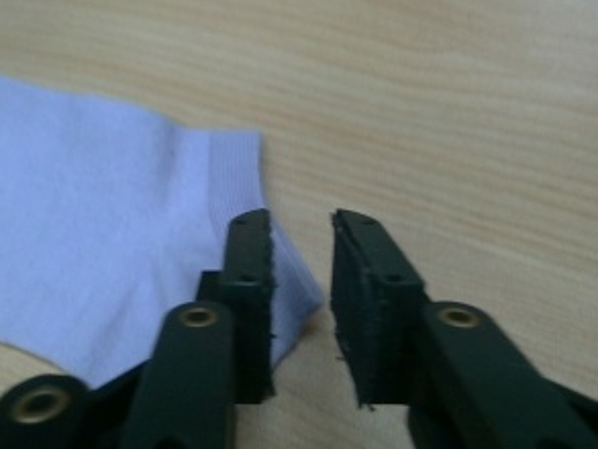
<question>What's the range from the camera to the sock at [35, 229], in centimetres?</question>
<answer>The sock at [35, 229] sits about 13.1cm away.</answer>
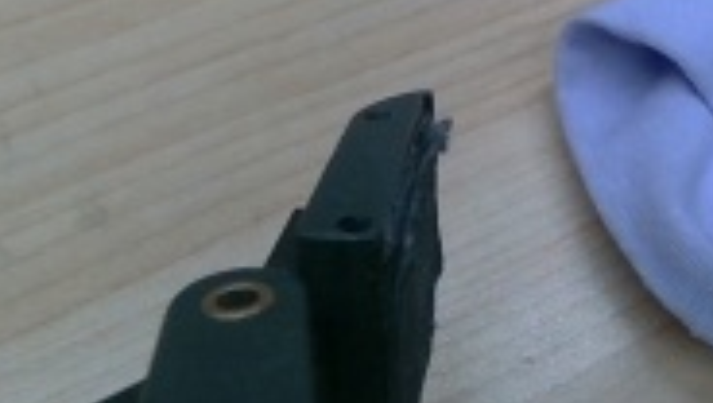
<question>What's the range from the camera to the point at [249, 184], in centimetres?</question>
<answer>The point at [249, 184] sits about 15.9cm away.</answer>
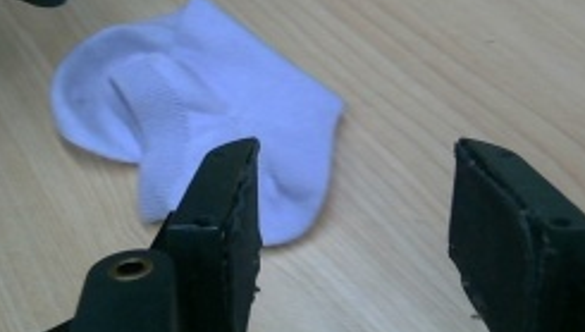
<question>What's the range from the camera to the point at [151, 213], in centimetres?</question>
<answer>The point at [151, 213] sits about 19.2cm away.</answer>
